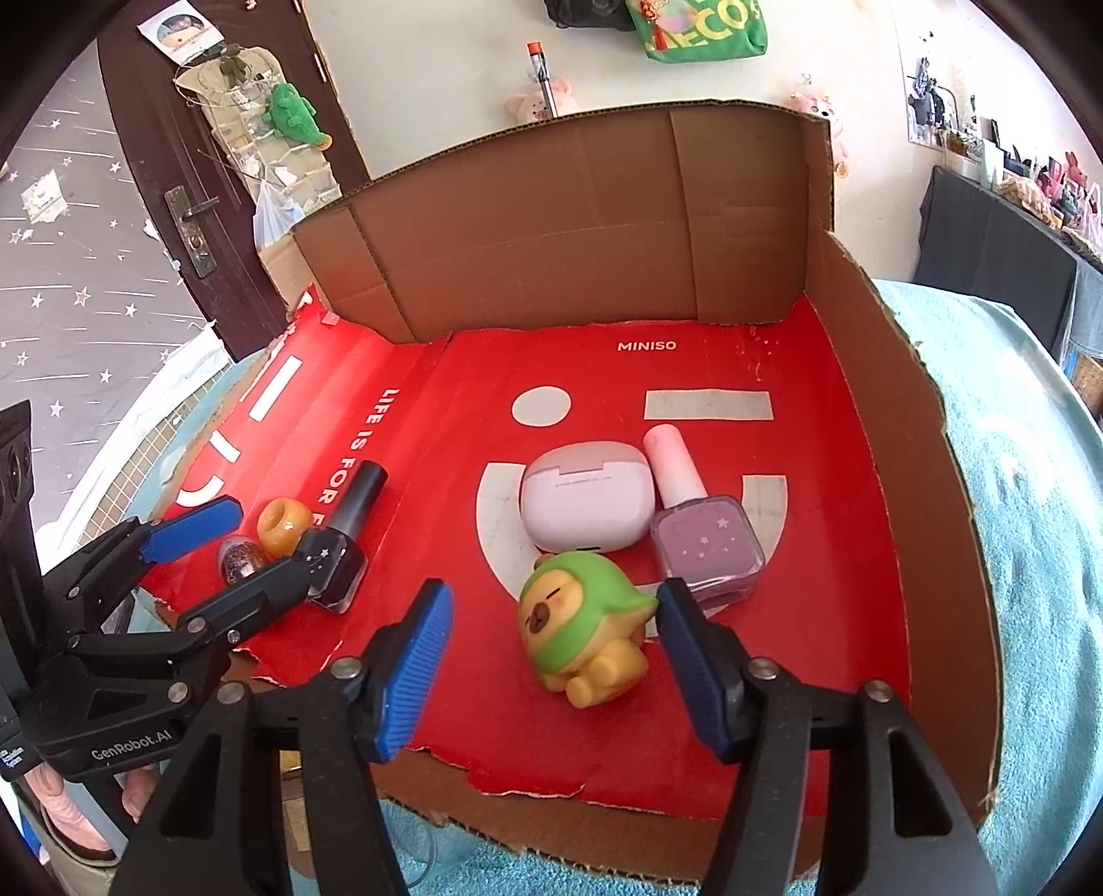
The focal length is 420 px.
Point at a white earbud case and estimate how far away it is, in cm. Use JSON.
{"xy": [587, 498], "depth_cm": 15.2}
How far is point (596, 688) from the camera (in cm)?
10.7
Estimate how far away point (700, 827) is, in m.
0.081
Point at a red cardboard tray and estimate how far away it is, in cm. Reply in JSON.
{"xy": [842, 620], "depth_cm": 11.2}
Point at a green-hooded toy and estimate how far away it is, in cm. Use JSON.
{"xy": [587, 638], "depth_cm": 10.8}
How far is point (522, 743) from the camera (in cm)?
12.1
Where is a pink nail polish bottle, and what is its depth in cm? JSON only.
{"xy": [700, 531], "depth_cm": 13.5}
